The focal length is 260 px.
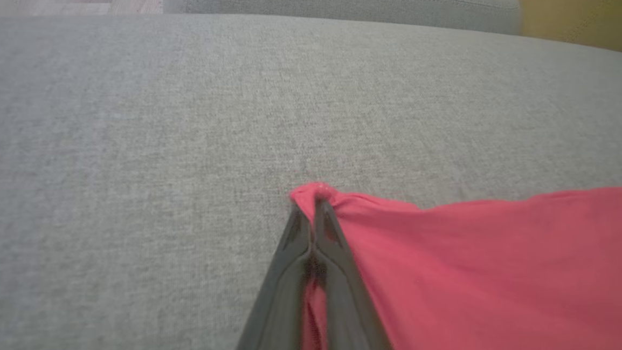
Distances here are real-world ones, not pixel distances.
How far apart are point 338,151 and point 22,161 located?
0.415 feet

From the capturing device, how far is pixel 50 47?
0.460 feet

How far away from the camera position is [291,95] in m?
0.14

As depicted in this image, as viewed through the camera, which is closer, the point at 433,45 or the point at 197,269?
the point at 197,269

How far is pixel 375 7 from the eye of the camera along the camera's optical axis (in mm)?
350

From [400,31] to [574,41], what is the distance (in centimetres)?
44.7

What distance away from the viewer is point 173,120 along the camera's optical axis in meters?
0.12

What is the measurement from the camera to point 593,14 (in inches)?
15.40

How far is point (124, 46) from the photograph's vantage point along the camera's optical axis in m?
0.15

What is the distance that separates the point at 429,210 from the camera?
0.10m

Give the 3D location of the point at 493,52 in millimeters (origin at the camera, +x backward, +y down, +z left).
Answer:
(-202, -95, -141)

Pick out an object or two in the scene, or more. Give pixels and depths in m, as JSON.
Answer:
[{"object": "jersey", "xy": [505, 277], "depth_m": 0.092}]

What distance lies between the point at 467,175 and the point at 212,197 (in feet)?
0.36

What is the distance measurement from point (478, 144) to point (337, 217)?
0.09 meters

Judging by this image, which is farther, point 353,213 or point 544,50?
point 544,50

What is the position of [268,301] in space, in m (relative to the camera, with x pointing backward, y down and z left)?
(-0.063, 0.031, 0.010)

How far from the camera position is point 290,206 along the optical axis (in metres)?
0.10

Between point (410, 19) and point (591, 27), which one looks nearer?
point (410, 19)
